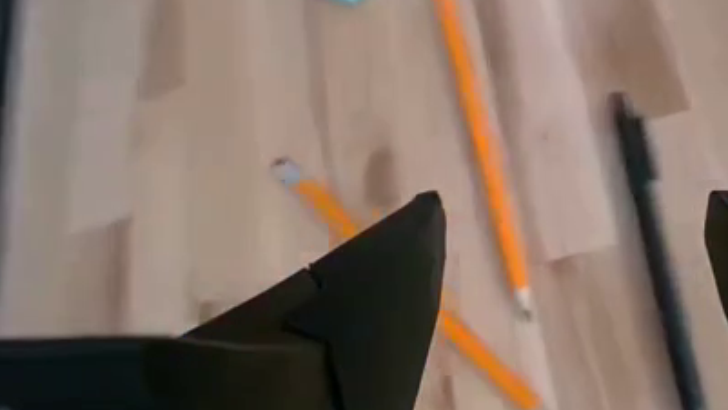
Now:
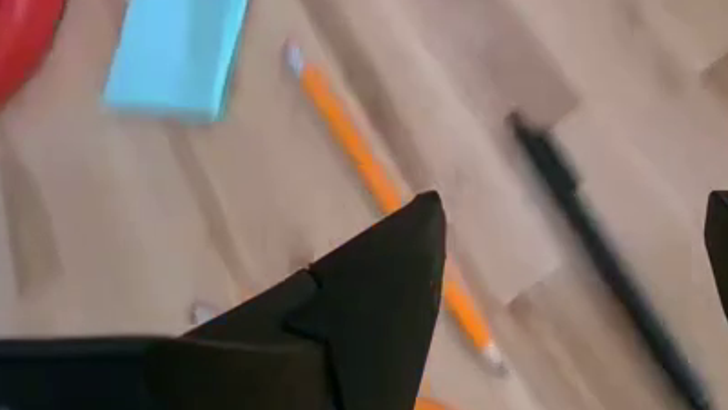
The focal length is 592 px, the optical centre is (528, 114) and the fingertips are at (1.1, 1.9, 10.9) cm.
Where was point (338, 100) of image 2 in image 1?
[462, 25]
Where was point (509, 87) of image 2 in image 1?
[621, 69]
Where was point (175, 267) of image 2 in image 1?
[274, 116]
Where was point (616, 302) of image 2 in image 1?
[651, 294]
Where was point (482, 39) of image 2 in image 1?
[610, 13]
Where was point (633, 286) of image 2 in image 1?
[672, 287]
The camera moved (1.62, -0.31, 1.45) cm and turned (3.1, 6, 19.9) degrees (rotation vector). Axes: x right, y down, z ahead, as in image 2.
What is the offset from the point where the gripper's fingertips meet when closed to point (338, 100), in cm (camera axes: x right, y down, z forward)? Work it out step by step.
Same point in image 1: (462, 25)
Lens distortion: small
With the camera's turn undone = (462, 25) rotated by (-3.1, -6, -19.9) degrees = (379, 94)
Disparity in x = 379 − 338 = 41 px
Pixels from centre = 379 − 528 = -149 px
Depth = (focal length × move right − pixels from centre × move ahead) ÷ disparity = (592 × 1.62 − (-149) × 1.45) ÷ 41 = (959.04 − (-216.05)) ÷ 41 = 1175.09 ÷ 41 = 28.7 cm
Right of the camera = (x − centre x) × depth ÷ focal length = (338 − 528) × 28.7 ÷ 592 = -9.2 cm
Down from the camera = (y − centre y) × depth ÷ focal length = (100 − 114) × 28.7 ÷ 592 = -0.7 cm
From the fingertips = (right, down, depth) − fingertips = (-9.2, -0.7, 28.7) − (1.1, 1.9, 10.9) = (-10.3, -2.6, 17.8) cm
Between the fingers? no
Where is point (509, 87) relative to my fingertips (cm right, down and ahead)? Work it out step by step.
Same point in image 1: (621, 69)
Lens distortion: small
With the camera's turn undone = (621, 69) rotated by (-3.1, -6, -19.9) degrees = (544, 83)
Disparity in x = 544 − 509 = 35 px
Pixels from centre = 544 − 528 = 16 px
Depth = (focal length × move right − pixels from centre × move ahead) ÷ disparity = (592 × 1.62 − 16 × 1.45) ÷ 35 = (959.04 − 23.2) ÷ 35 = 935.84 ÷ 35 = 26.7 cm
Right of the camera = (x − centre x) × depth ÷ focal length = (509 − 528) × 26.7 ÷ 592 = -0.9 cm
Down from the camera = (y − centre y) × depth ÷ focal length = (87 − 114) × 26.7 ÷ 592 = -1.2 cm
From the fingertips = (right, down, depth) − fingertips = (-0.9, -1.2, 26.7) − (1.1, 1.9, 10.9) = (-2.0, -3.1, 15.8) cm
Between the fingers? no
